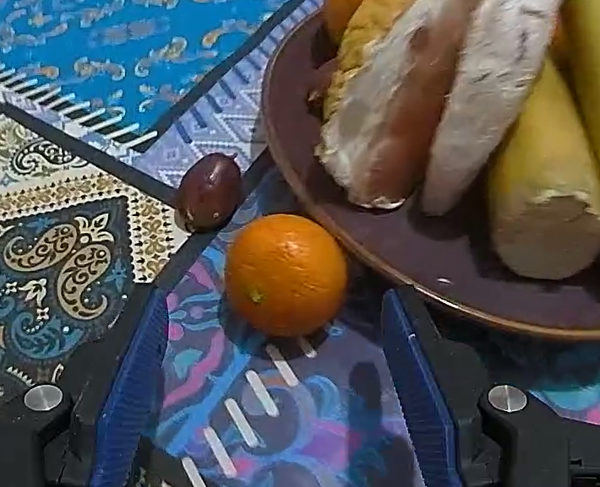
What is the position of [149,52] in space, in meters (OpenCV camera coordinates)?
(-0.071, -0.089, 0.227)

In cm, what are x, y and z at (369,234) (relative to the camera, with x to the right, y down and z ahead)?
(2.0, -0.2, 14.8)

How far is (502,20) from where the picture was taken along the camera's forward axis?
0.124 meters

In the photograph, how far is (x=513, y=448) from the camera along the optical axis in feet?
0.226

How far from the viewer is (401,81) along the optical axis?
0.135 metres

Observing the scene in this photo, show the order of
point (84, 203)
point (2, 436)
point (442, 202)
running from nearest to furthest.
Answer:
point (2, 436) < point (442, 202) < point (84, 203)

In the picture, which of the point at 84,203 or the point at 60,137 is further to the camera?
the point at 60,137

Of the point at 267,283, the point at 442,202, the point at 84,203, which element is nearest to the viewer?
the point at 267,283

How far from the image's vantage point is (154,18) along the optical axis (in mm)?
245

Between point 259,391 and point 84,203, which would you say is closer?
point 259,391

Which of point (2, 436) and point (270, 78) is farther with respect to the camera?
point (270, 78)

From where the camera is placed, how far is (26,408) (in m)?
0.071

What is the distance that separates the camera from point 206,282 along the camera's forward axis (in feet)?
0.516

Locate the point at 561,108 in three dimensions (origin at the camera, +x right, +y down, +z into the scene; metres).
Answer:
(0.084, -0.040, 0.148)

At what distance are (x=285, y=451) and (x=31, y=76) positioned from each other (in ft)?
0.672

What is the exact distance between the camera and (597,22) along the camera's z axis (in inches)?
5.54

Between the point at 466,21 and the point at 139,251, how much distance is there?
123 mm

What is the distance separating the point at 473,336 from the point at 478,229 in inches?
1.39

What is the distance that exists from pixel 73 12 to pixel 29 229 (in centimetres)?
15.6

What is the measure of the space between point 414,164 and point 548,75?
0.061 m

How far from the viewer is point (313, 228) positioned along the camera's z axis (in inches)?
5.34

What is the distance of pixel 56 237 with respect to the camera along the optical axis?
16.5cm

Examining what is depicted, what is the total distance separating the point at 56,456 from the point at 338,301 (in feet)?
0.281
